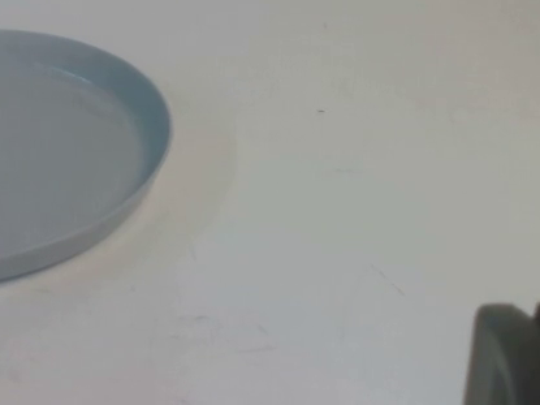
Q: Check whether the distance from the camera to the surface at (x=345, y=404) exceeds 20 centimeters. Answer in JSON.
A: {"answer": true}
Q: The surface at (x=407, y=102) — depth? Answer in centimetres. Answer in JSON.
A: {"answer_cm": 44.8}
Q: What depth would a depth sensor at the camera report for the surface at (x=518, y=209)? Answer in centimetres. Answer in JSON.
A: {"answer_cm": 37.9}
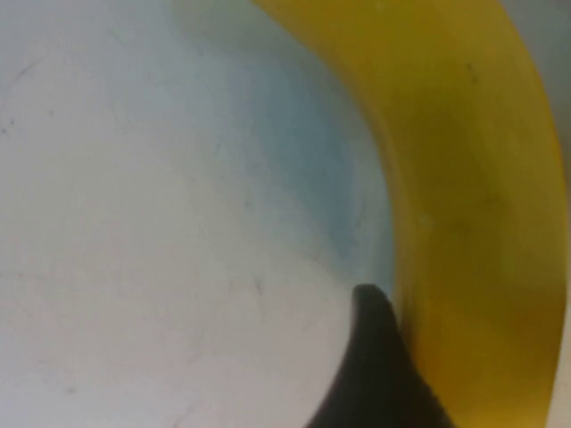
Q: Check whether the distance from the camera to the surface at (x=202, y=145) exceeds 40 centimeters. Answer in JSON.
A: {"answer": false}
Q: The surface at (x=368, y=182) — depth? Answer in centimetres. Answer in JSON.
A: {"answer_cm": 15.3}
Q: What depth would a depth sensor at the camera report for the surface at (x=114, y=317)? Answer in centimetres. Answer in JSON.
A: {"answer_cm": 16.2}
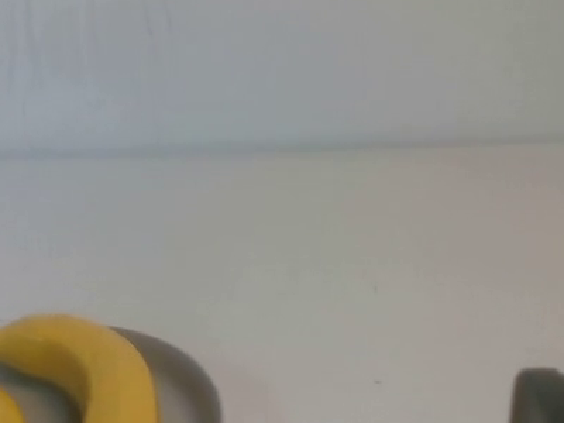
Q: Check whether the distance from the camera to the surface at (x=9, y=330) exceeds 30 centimeters. Answer in JSON.
A: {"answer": true}
Q: The surface at (x=124, y=58) — depth? Answer in centimetres. Answer in JSON.
A: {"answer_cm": 71.6}
Q: What depth would a depth sensor at the camera report for the surface at (x=520, y=79)? Answer in centimetres. Answer in JSON.
A: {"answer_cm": 76.3}
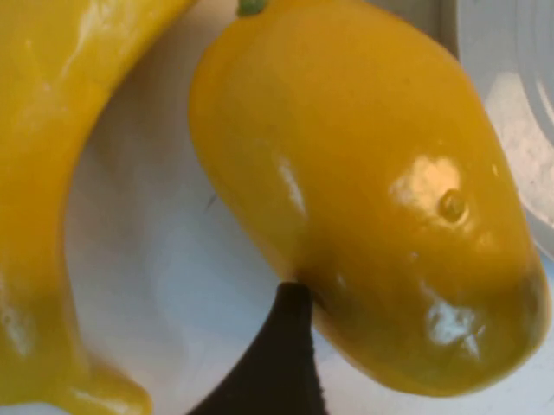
Q: Check whether the distance from the camera to the surface at (x=457, y=254) exceeds 20 centimeters. Answer in JSON.
A: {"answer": false}
Q: The surface at (x=529, y=123) — depth? Answer in centimetres. Answer in JSON.
A: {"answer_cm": 14.5}
Q: What depth would a depth sensor at the camera report for the surface at (x=119, y=274)? Answer in centimetres. Answer in JSON.
A: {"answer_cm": 13.6}
